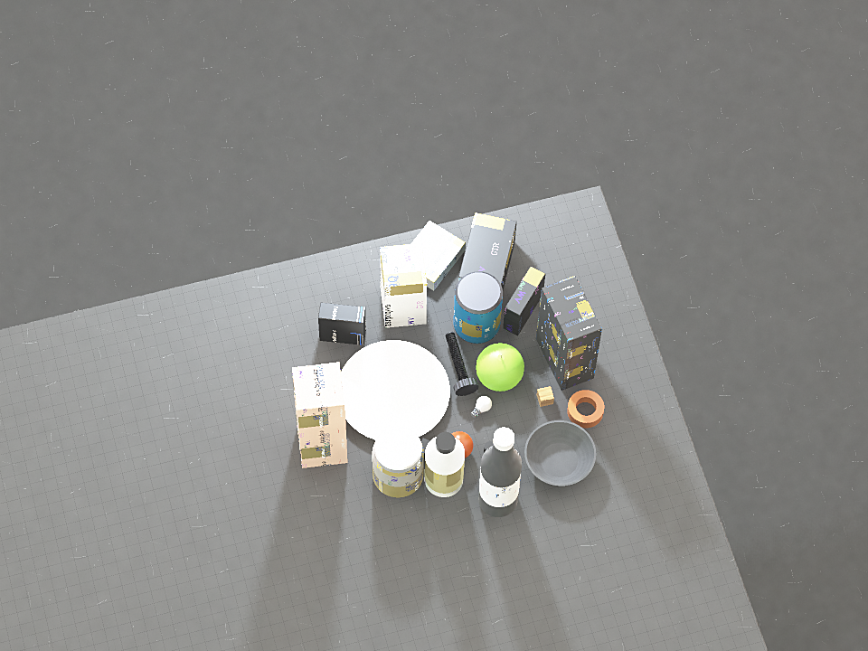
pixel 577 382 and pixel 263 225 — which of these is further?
pixel 263 225

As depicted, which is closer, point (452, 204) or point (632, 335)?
point (632, 335)

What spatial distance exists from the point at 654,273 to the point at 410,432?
1.30 meters

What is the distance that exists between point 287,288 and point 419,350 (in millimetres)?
238

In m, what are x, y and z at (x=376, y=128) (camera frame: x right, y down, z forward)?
(-0.117, -0.402, 4.920)

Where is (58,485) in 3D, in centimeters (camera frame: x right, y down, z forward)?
(-57.2, 24.4, 366.3)

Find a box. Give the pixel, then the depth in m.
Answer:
(403, 285), 3.671 m

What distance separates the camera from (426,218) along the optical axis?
4.83 m

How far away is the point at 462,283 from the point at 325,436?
330 millimetres

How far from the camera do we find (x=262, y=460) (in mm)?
3686

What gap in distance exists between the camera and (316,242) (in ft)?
15.74

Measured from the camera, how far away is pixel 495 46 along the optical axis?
5014 mm

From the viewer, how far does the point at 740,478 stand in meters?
4.58

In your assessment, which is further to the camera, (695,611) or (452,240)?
(452,240)

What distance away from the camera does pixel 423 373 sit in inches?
147.57

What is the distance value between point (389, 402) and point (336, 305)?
0.17 metres

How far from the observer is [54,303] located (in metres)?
4.73

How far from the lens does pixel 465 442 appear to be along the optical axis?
3.66m
